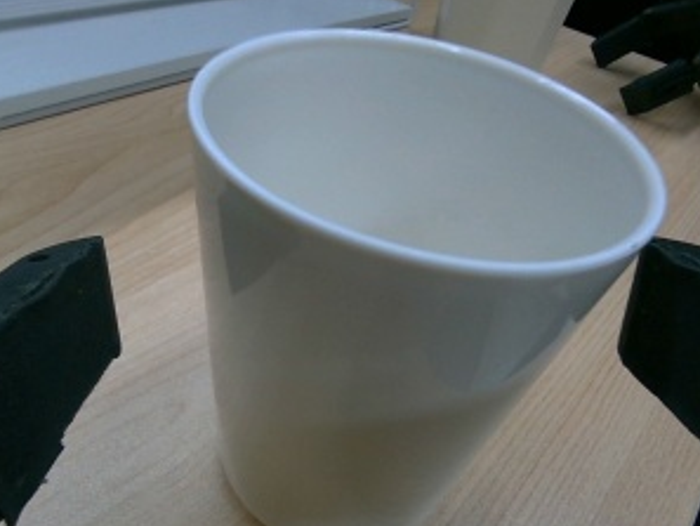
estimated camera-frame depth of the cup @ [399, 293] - 5.9cm
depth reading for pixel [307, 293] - 6.4cm
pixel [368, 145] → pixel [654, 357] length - 6.8cm
